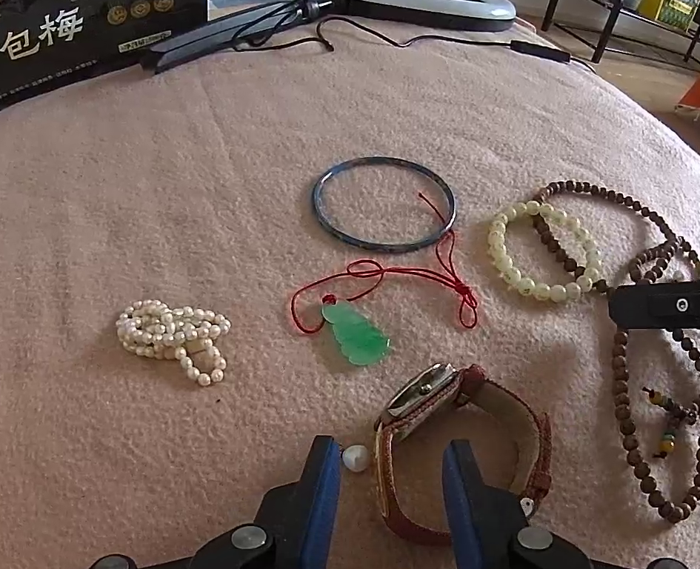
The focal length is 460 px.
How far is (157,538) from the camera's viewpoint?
11.6 cm

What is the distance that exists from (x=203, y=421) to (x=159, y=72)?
0.29 m

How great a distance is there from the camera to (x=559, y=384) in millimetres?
162

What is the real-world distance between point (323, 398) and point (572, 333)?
11.0 cm

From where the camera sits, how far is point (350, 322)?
0.17 metres

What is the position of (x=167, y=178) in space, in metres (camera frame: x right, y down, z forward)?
(-0.097, -0.058, 0.226)

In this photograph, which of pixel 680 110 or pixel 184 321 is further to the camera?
pixel 680 110

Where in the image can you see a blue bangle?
(384, 214)

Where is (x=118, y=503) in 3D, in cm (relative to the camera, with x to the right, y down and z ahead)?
(-7.6, 6.8, 12.1)

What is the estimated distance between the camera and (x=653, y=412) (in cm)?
15.7

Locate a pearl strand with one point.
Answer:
(173, 338)

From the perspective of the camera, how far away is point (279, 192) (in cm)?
22.2

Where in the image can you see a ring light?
(424, 1)

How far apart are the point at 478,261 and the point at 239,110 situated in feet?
0.60

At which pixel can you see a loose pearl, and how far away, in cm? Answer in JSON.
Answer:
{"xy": [353, 458], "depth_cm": 13.7}

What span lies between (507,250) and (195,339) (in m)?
0.14

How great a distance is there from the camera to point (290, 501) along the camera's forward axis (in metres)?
0.09

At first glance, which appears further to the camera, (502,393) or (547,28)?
(547,28)

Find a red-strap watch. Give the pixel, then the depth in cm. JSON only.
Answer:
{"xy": [421, 393], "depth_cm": 13.5}

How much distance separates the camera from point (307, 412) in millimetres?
149

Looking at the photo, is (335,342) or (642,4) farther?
(642,4)

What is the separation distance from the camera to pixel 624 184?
0.867 feet
